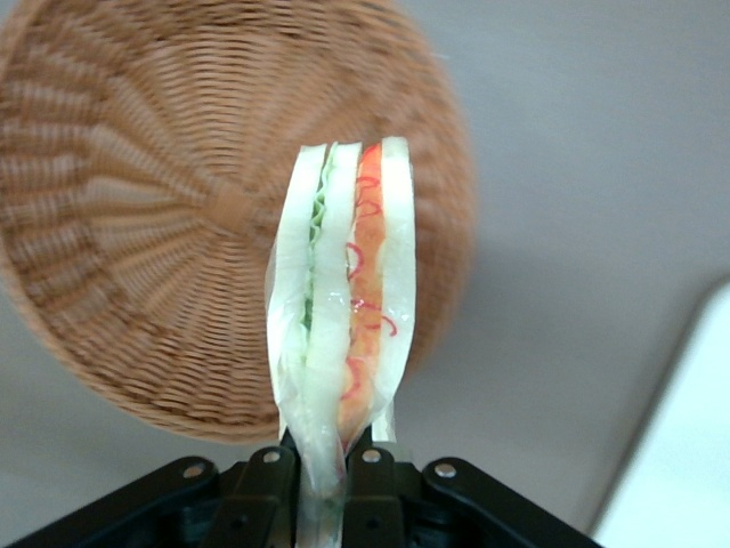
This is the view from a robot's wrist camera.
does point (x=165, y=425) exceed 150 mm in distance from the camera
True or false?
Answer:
True.
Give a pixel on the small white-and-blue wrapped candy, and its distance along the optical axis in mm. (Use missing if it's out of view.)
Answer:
missing
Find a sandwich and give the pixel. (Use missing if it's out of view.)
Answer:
(x=342, y=309)
